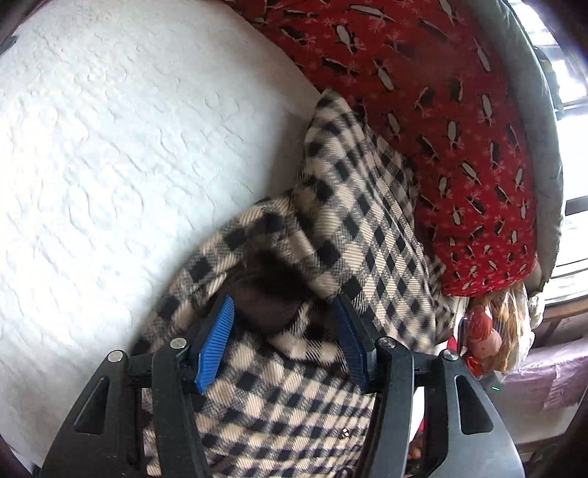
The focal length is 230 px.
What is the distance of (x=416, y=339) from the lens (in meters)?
0.193

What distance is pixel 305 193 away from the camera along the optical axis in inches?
5.69

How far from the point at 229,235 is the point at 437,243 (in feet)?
1.462

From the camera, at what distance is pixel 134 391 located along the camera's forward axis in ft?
0.178

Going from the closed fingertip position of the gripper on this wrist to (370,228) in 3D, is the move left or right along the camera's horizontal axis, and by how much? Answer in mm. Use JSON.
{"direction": "right", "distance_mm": 64}

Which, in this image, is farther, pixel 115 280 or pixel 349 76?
pixel 349 76

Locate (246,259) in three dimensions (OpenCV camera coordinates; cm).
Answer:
(-2.4, 1.0, 13.7)

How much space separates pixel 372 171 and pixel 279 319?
155 mm

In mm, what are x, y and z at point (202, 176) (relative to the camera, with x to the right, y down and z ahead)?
(-54, -43, 135)

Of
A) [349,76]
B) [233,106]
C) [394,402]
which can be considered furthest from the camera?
[349,76]

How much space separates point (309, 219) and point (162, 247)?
89 mm

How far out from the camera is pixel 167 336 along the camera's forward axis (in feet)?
0.343

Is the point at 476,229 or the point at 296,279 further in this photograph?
the point at 476,229

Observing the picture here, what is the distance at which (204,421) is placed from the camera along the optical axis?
105 millimetres

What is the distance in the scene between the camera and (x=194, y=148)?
13.3 centimetres

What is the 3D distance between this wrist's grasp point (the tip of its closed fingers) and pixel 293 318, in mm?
16

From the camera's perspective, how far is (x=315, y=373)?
0.162m

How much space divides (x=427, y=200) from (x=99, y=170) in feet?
1.423

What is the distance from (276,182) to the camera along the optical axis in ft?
0.573

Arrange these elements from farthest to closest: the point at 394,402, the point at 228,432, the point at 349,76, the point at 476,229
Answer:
1. the point at 476,229
2. the point at 349,76
3. the point at 228,432
4. the point at 394,402

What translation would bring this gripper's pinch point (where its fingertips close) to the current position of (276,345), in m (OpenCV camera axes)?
(-0.006, 0.033, 0.009)

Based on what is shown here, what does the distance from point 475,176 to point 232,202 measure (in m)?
0.366

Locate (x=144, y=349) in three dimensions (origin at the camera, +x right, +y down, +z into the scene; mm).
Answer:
(-77, 58, 95)

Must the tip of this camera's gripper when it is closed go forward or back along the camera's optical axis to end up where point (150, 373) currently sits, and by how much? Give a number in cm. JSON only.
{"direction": "back", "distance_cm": 6.9}

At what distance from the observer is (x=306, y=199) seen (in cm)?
14.3

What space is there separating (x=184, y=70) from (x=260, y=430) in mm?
287

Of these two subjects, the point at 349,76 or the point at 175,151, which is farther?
the point at 349,76
